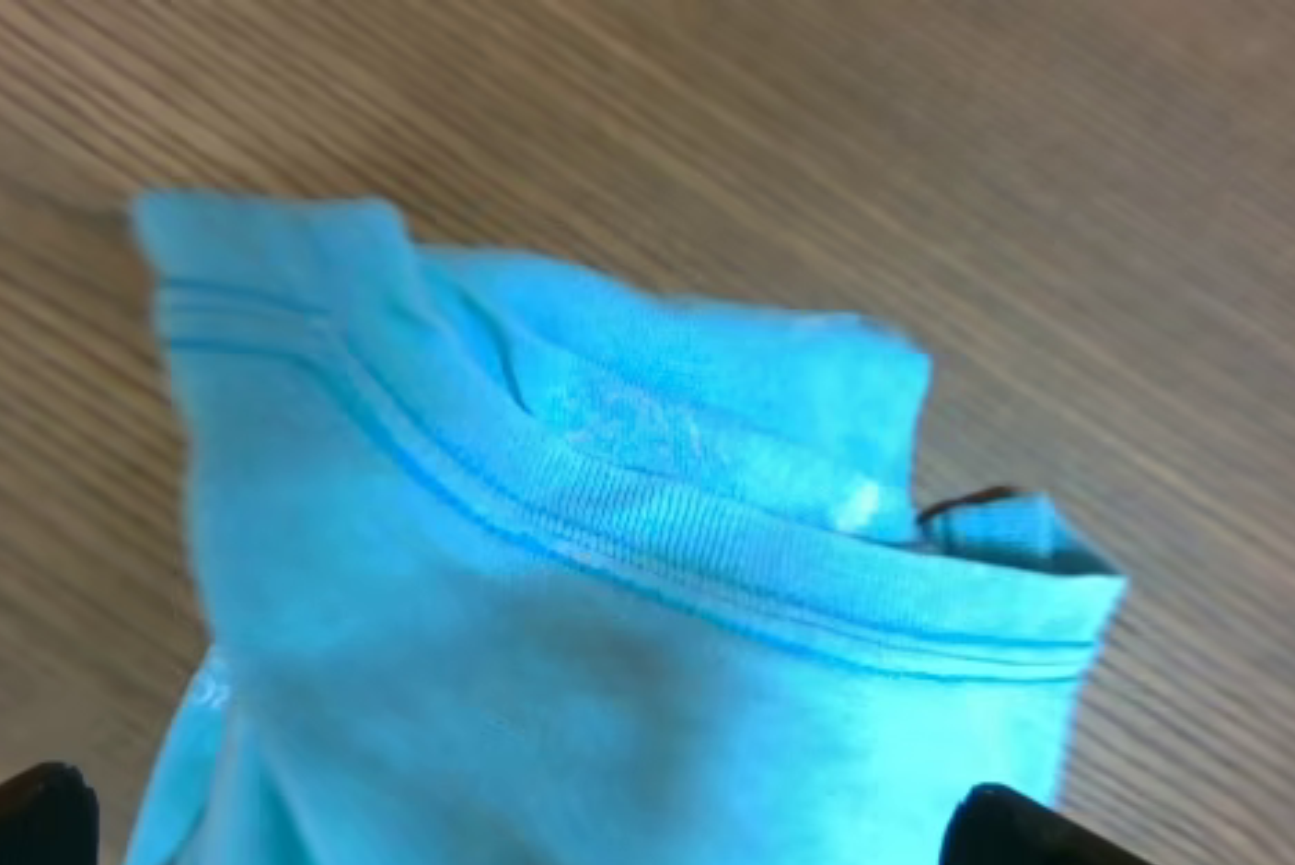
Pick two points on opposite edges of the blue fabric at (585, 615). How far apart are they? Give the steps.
Real span ≈ 18.8 cm
Edges: (202, 596), (1095, 641)
Span in the image = √((1095 - 202)² + (641 - 596)²) = 894 px
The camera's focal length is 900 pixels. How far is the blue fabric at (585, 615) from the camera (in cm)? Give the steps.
Depth = focal length × real span / span in the image = 900 × 18.8 / 894 = 18.9 cm
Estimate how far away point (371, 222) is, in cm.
20.0
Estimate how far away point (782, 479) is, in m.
0.191
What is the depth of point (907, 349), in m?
0.205
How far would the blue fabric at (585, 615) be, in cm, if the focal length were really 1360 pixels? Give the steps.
Depth = focal length × real span / span in the image = 1360 × 18.8 / 894 = 28.6 cm
